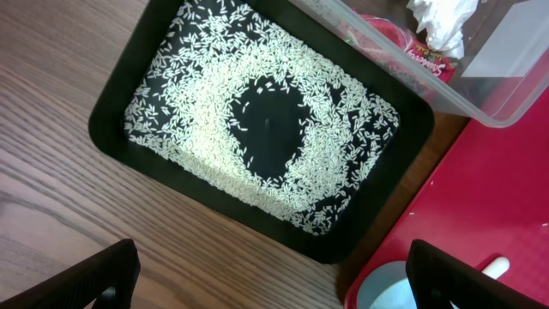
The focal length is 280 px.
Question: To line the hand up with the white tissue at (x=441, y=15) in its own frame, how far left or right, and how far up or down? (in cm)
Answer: Shift 15.0 centimeters right and 7.6 centimeters up.

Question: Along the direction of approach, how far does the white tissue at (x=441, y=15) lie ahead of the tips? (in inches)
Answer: Looks like 8.2 inches.

